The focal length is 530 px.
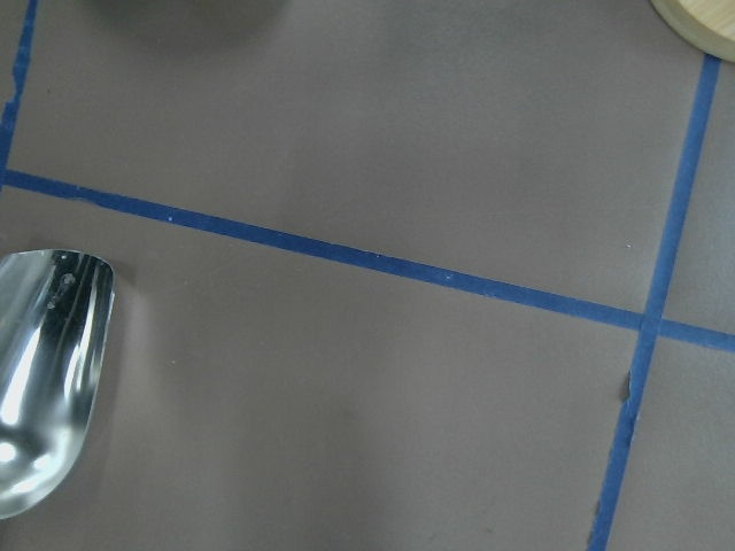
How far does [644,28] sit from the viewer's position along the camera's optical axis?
0.305m

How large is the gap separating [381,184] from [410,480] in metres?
0.176

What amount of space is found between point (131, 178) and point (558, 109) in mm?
257

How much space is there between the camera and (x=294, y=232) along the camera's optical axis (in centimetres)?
31.6

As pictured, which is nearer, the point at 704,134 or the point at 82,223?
the point at 704,134

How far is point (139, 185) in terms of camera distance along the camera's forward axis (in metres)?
0.322

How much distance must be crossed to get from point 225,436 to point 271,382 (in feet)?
0.142

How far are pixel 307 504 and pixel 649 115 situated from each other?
30.3 cm

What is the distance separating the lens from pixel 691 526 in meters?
0.304

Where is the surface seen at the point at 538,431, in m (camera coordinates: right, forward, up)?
(0.098, 0.309, -0.091)

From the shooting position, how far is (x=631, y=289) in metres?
0.305

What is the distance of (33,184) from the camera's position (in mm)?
326

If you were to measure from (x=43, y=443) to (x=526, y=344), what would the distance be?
0.283 m

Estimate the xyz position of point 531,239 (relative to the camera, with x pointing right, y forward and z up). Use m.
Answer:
(0.094, 0.309, 0.020)

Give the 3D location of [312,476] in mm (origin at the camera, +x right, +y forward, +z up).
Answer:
(-33, 317, -121)

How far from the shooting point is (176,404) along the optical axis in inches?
12.65

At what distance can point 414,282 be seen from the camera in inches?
12.30

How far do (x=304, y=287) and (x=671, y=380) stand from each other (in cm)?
21.9

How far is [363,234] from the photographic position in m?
0.314
